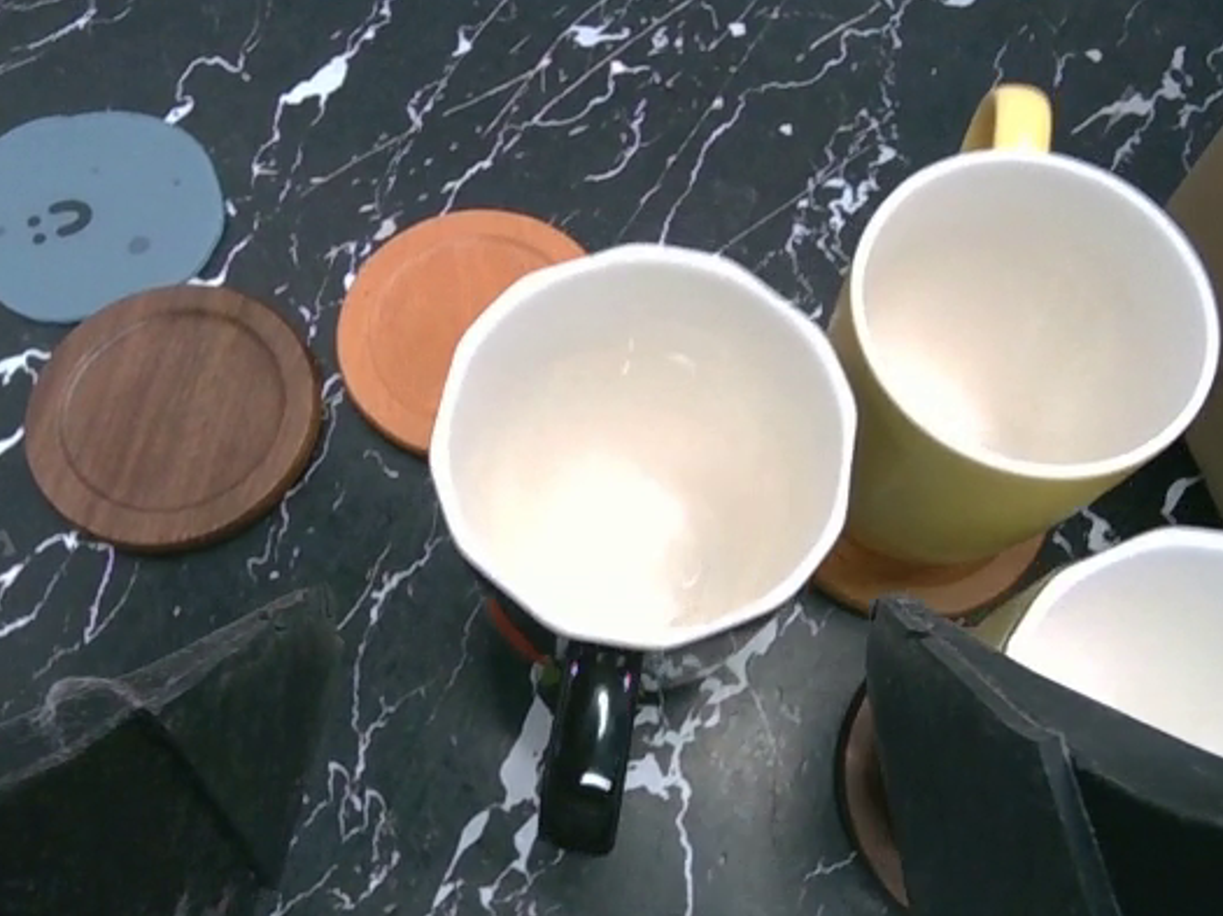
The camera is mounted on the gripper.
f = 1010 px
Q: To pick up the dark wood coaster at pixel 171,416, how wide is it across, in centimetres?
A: 8.8 centimetres
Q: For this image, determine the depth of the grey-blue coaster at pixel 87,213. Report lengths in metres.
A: 0.341 metres
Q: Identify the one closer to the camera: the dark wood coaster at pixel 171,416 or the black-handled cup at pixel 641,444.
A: The black-handled cup
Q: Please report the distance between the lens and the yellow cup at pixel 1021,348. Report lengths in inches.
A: 10.2 inches
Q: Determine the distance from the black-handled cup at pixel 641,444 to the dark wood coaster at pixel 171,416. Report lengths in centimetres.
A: 17.2 centimetres
